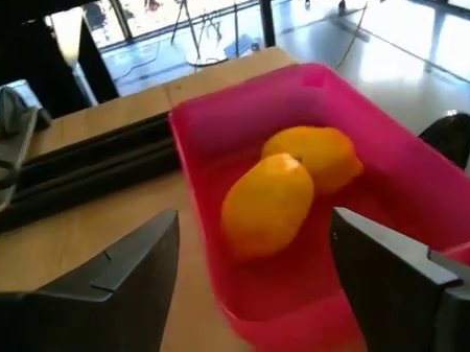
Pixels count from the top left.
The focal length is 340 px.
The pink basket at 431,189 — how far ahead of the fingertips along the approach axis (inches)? 2.5 inches
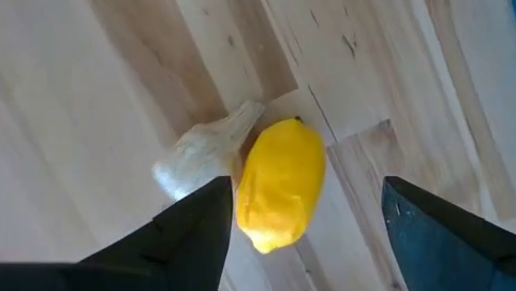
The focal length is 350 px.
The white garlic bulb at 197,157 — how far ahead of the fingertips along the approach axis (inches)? 2.5 inches
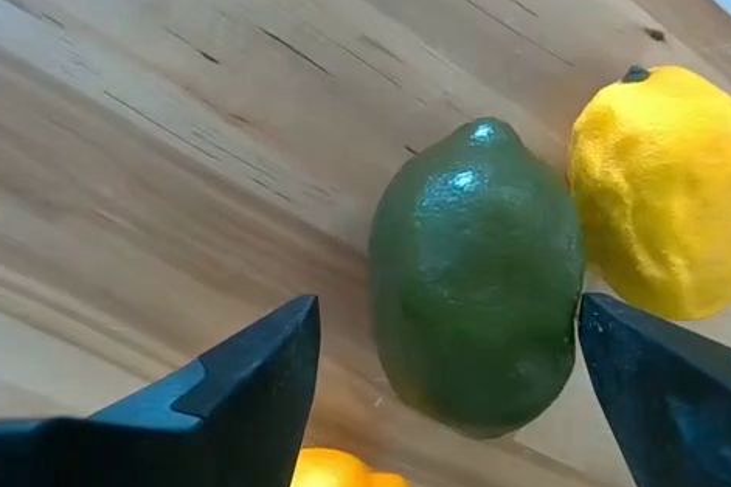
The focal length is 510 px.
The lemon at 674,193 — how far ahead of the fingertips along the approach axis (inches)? 0.5 inches
